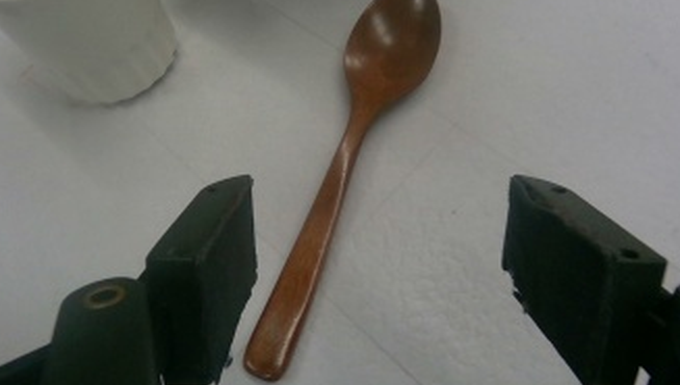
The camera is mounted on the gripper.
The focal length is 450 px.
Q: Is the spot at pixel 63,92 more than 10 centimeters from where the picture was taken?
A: Yes
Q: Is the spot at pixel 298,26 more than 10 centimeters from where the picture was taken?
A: Yes
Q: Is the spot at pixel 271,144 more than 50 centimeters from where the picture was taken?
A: No
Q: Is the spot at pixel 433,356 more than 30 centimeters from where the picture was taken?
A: No
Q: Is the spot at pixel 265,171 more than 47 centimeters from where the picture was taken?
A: No
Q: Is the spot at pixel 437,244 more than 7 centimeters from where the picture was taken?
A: Yes
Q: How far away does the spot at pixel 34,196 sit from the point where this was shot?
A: The depth is 20.0 centimeters.
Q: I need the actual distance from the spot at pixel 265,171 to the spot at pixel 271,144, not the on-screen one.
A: Roughly 1.4 centimeters.
